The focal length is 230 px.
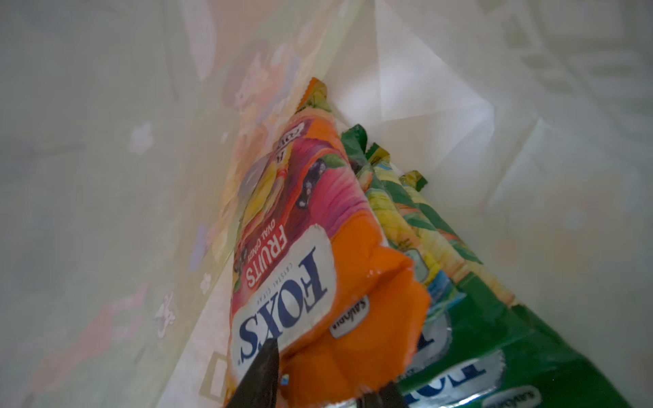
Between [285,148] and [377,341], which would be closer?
[377,341]

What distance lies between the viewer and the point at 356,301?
0.255ft

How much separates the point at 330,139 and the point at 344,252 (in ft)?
0.20

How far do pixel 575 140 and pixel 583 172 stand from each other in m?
0.02

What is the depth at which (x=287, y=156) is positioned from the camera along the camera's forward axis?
0.430ft

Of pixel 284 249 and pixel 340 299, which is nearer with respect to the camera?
pixel 340 299

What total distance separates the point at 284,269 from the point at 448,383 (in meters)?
0.08

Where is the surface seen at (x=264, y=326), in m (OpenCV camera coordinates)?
(-0.023, 0.045, 0.105)

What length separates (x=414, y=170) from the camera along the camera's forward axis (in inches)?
7.31

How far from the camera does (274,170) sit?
0.455ft

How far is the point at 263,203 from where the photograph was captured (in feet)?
0.45

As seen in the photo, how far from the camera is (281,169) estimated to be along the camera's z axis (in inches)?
5.26

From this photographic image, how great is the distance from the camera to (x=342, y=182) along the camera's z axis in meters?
0.10

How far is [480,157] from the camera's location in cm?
15.7

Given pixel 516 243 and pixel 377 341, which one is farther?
pixel 516 243

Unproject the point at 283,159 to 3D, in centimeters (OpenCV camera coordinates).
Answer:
(-1.8, -3.2, 13.4)

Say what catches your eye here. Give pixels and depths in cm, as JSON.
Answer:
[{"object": "orange packet", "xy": [310, 247], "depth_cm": 9.6}]

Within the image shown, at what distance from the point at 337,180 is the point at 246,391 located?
0.244ft
